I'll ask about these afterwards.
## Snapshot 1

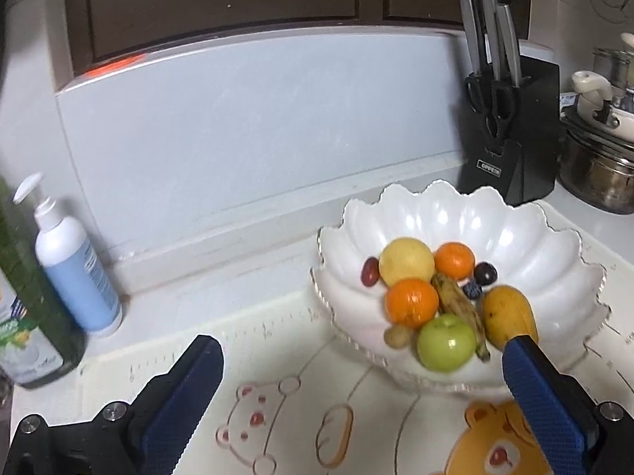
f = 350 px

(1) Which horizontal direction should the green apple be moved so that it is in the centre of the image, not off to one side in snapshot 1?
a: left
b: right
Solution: a
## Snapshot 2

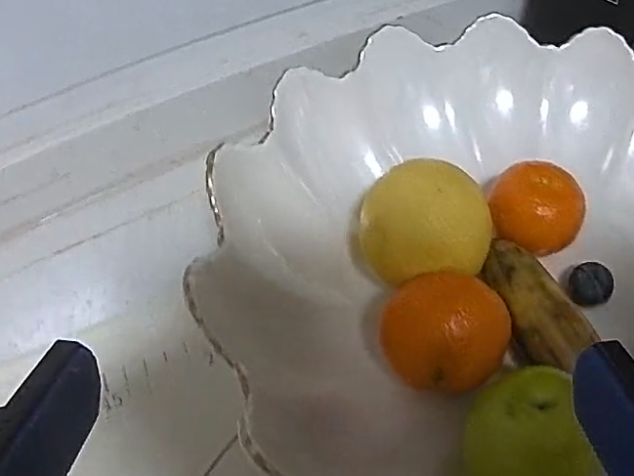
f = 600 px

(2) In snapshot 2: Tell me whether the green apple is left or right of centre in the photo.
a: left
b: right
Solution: b
